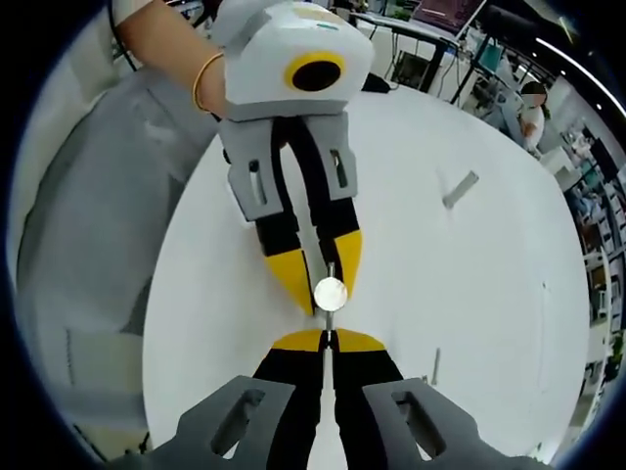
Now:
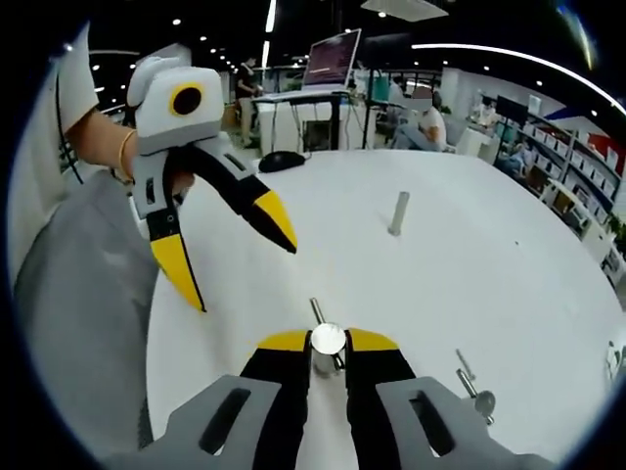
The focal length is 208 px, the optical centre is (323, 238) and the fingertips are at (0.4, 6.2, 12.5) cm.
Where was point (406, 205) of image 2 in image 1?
[470, 187]
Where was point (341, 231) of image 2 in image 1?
[398, 180]
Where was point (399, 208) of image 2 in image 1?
[463, 185]
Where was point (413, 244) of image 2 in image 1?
[458, 227]
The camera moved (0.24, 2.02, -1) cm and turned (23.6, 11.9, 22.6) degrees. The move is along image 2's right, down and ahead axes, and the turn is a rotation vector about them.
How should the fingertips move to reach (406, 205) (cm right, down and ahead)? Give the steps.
Match in image 1: (470, 187)
Lens distortion: too large to triangulate
Depth by eye ≈ 25.1 cm
Right of the camera ≈ 10.7 cm
Down from the camera ≈ -4.3 cm
Offset = (right, down, depth) − fingertips = (10.7, -4.3, 25.1) − (0.4, 6.2, 12.5) = (10.3, -10.5, 12.6) cm
Between the fingers? no
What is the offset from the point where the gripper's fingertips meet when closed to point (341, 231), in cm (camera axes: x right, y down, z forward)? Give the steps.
Match in image 1: (398, 180)
Lens distortion: too large to triangulate
Depth by eye ≈ 28.1 cm
Right of the camera = (x − centre x) × depth ÷ focal length = (341 − 323) × 28.1 ÷ 208 = 2.4 cm
Down from the camera = (y − centre y) × depth ÷ focal length = (231 − 238) × 28.1 ÷ 208 = -0.9 cm
Offset = (right, down, depth) − fingertips = (2.4, -0.9, 28.1) − (0.4, 6.2, 12.5) = (2.0, -7.1, 15.6) cm
Between the fingers? no
